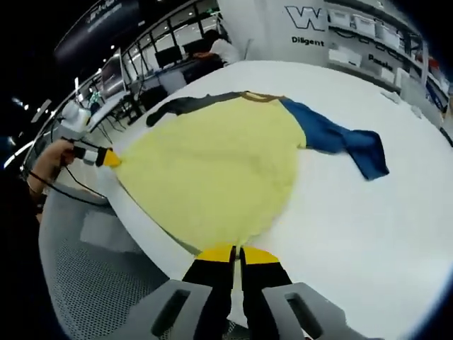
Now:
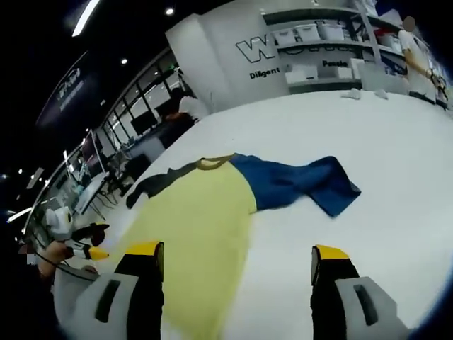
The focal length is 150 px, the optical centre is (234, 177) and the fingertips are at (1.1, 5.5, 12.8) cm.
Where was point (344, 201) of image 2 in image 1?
[376, 172]
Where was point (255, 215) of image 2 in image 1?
[302, 151]
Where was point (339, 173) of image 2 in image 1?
[378, 148]
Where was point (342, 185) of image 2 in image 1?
[379, 159]
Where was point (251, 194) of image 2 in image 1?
[302, 132]
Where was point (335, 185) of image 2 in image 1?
[373, 155]
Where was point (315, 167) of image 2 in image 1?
[360, 134]
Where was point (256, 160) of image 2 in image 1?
[306, 108]
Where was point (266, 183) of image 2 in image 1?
[317, 128]
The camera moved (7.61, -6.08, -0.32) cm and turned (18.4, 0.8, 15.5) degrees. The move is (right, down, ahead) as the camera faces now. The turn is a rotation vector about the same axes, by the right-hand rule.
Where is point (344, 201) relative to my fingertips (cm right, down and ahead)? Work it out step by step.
Same point in image 1: (376, 172)
Lens distortion: too large to triangulate
Estimated depth ~ 19.4 cm
Right of the camera ~ 17.7 cm
Down from the camera ~ 3.8 cm
From the fingertips = (right, down, depth) - fingertips = (17.7, 3.8, 19.4) - (1.1, 5.5, 12.8) = (16.6, -1.7, 6.6) cm
Between the fingers? no
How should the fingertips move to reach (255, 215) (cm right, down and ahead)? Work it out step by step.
Same point in image 1: (302, 151)
Lens distortion: too large to triangulate
Estimated depth ~ 24.6 cm
Right of the camera ~ 3.4 cm
Down from the camera ~ 6.4 cm
From the fingertips = (right, down, depth) - fingertips = (3.4, 6.4, 24.6) - (1.1, 5.5, 12.8) = (2.3, 0.9, 11.8) cm
Between the fingers? no
